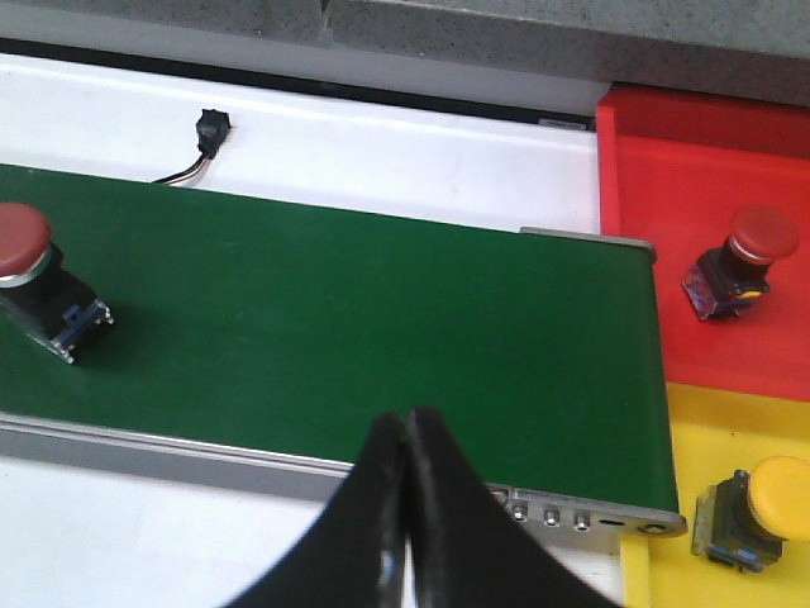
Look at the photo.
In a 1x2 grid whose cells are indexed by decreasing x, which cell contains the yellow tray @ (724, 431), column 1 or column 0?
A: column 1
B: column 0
B

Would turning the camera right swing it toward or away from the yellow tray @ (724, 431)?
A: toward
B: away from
A

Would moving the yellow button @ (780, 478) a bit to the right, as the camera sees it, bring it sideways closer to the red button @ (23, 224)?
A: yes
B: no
B

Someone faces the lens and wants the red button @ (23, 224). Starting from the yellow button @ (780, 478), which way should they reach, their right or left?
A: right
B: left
A

